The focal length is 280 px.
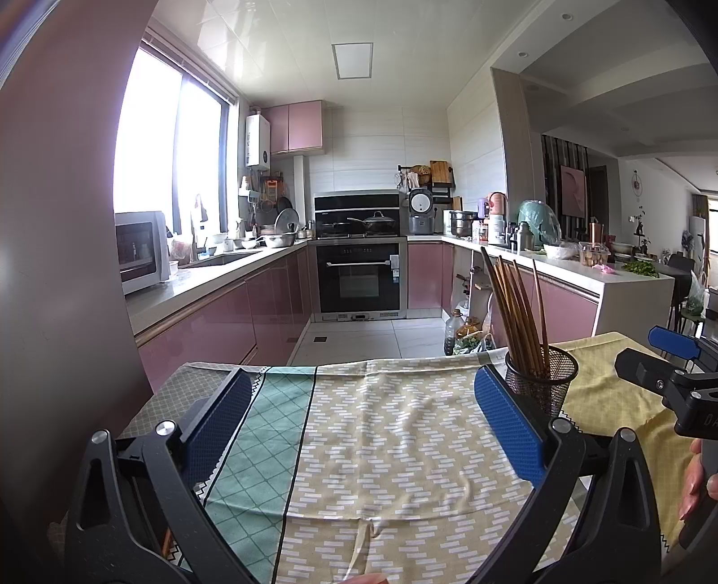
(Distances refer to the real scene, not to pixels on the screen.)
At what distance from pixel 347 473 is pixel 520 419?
9.19 inches

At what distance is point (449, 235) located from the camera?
7.783 ft

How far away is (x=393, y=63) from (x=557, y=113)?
6.730 feet

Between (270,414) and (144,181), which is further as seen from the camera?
(144,181)

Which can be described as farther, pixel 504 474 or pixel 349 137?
pixel 349 137

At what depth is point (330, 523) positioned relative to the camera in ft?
0.578

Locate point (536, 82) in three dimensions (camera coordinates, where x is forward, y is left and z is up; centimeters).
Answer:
(164.1, -164.7, 195.5)

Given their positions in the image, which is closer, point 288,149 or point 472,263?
point 472,263

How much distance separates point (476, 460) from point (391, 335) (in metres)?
2.098

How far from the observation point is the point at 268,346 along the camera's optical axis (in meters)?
1.390

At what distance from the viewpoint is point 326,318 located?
2.680 meters

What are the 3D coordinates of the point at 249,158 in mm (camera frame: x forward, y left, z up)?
(2244, 1066, 1241)

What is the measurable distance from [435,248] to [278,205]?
169.6 cm

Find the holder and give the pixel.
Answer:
[540, 376]

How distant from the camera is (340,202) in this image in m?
2.802

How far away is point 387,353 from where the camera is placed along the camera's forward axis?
2037 millimetres

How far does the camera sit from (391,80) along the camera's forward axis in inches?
78.96

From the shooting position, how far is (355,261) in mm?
2534
